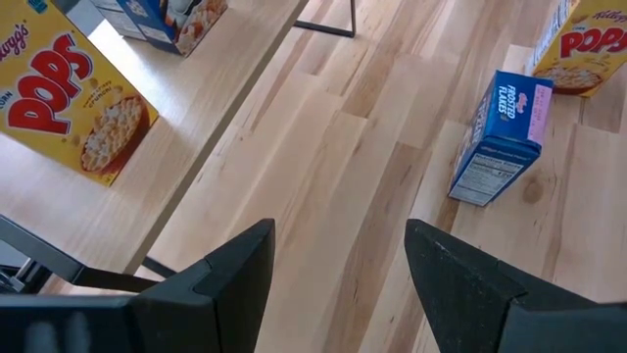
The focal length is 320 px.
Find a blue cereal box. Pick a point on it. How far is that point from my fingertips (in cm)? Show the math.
Where the fingertips would meet: pixel (345, 234), depth ≈ 11.0 cm
Blue cereal box: pixel (502, 143), depth ≈ 23.5 cm
Forward = object depth - fingertip depth = 23.5 - 11.0 = 12.5 cm
Right of the fingertips ≈ 12.9 cm
Down from the fingertips ≈ -4.6 cm
Total distance = √(forward² + right² + down²) = √(12.5² + 12.9² + (-4.6)²) = 18.5 cm
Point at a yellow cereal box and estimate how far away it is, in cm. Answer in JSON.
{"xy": [76, 113], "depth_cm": 20.1}
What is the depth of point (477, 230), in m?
0.328
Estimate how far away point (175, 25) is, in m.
0.263
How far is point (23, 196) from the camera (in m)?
0.247
